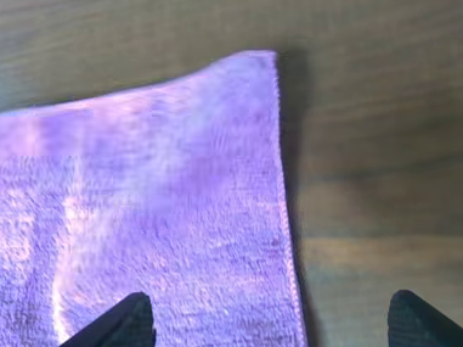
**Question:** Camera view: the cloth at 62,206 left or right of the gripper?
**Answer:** left

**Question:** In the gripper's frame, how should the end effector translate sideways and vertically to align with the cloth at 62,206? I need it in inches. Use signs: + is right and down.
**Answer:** (-4.7, 1.5)

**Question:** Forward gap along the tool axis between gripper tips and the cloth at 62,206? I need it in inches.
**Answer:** 5.1

